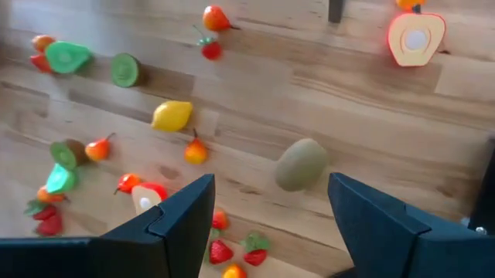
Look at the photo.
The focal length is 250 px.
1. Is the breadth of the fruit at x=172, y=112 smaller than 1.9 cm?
No.
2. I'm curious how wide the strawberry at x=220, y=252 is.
3.2 cm.
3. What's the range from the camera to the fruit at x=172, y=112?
34.3 cm.
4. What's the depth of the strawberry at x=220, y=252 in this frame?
34.3 cm.
